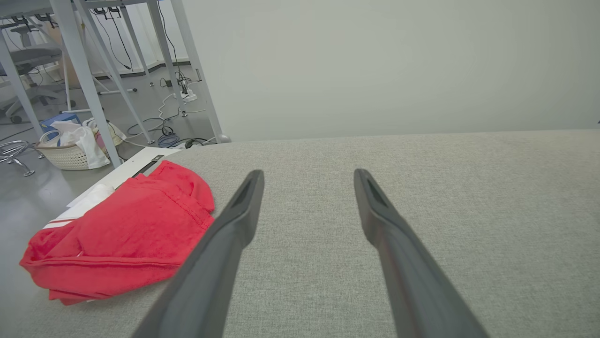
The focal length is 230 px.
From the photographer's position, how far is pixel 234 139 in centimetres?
76.4

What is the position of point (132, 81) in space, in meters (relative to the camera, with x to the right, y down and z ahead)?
(-1.780, -0.846, 2.381)

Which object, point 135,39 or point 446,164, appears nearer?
point 446,164

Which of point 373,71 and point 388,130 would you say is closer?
point 373,71

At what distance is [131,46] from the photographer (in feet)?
7.007

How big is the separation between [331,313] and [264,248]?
3.84 inches

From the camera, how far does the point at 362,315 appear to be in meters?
0.200

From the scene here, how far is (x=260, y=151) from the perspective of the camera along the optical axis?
43.9 centimetres

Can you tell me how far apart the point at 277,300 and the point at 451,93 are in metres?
0.650

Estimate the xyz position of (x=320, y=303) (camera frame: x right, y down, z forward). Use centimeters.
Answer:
(2.0, 13.3, 21.1)

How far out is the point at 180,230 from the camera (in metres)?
0.271

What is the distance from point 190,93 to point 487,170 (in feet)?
6.534

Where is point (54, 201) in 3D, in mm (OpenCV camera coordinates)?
(-1048, 171, 924)

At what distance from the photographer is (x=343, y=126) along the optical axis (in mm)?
687

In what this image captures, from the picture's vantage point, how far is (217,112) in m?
0.713

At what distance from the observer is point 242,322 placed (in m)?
0.204

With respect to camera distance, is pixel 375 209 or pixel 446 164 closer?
pixel 375 209

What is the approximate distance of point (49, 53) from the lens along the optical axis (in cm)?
172.3

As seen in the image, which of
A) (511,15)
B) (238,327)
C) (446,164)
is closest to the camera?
(238,327)

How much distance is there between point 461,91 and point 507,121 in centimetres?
18.1

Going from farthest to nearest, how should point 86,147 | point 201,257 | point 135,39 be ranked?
1. point 135,39
2. point 86,147
3. point 201,257

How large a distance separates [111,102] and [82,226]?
2.333m

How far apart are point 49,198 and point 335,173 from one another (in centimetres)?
129.7
